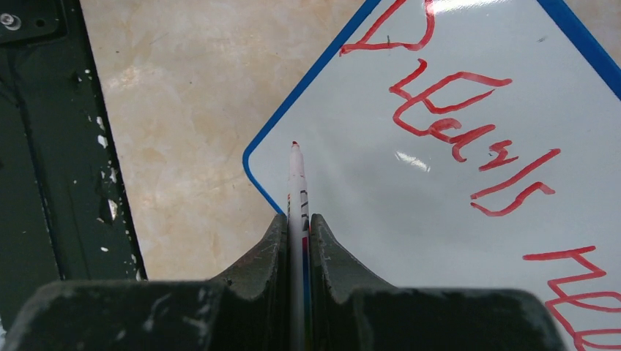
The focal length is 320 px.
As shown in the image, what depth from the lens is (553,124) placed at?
0.141 metres

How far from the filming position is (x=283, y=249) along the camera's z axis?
0.095m

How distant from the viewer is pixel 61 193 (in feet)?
0.898

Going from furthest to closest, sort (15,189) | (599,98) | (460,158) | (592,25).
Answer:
(592,25) > (15,189) > (460,158) > (599,98)

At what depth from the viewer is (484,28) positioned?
137 millimetres

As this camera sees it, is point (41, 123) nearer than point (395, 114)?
No

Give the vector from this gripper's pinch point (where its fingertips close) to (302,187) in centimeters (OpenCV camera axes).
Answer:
(0.0, -1.6, 0.7)

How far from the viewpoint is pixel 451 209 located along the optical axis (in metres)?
0.189

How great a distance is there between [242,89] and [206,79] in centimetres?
3.3

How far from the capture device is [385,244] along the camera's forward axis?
230mm

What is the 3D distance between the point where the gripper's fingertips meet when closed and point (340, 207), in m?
0.090

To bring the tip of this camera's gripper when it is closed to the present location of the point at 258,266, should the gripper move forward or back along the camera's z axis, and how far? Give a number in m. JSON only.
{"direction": "back", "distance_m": 0.068}

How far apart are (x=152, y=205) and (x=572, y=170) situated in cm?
29.8

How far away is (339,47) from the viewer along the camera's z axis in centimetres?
17.6

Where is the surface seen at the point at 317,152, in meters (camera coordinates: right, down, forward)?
(0.005, -0.018, 0.221)

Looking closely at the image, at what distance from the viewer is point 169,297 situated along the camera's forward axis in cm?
3.2

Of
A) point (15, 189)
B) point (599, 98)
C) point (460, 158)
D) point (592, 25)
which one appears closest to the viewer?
point (599, 98)

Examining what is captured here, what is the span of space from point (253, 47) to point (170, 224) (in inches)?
6.96

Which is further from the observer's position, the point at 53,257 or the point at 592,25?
the point at 592,25

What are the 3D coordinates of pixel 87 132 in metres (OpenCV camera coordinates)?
(-0.197, -0.040, 0.277)

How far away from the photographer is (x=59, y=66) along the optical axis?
276 mm

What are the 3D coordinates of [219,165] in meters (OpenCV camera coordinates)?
(-0.083, -0.011, 0.286)

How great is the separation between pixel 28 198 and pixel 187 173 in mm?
135

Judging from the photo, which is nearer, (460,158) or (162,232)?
(460,158)

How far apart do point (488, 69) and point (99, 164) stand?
30.2 cm

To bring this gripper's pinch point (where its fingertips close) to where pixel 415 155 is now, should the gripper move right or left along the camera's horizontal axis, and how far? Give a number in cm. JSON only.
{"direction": "right", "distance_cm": 6.5}

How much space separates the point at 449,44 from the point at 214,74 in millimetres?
210
